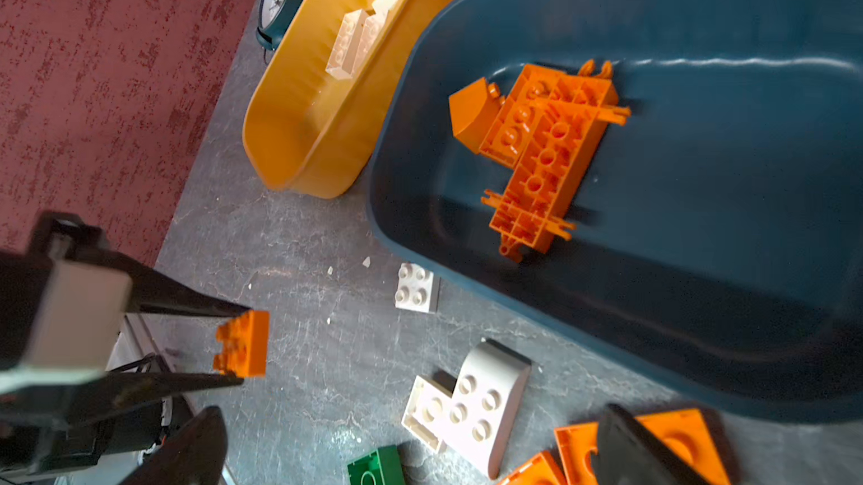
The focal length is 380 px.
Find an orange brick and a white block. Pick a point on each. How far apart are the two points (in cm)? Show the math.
Orange brick: pixel (681, 429), depth ≈ 16.3 cm
White block: pixel (423, 419), depth ≈ 24.5 cm
Offset in the image plane ≈ 11.4 cm
Depth offset = 24.5 - 16.3 = 8.2 cm
Straight-line distance = √(offset in the image plane² + depth offset²) = √(11.4² + 8.2²) = 14.0 cm
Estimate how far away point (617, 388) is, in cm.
19.1
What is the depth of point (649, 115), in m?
0.211
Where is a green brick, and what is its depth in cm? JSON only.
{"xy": [375, 473], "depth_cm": 24.7}
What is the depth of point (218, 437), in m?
0.092
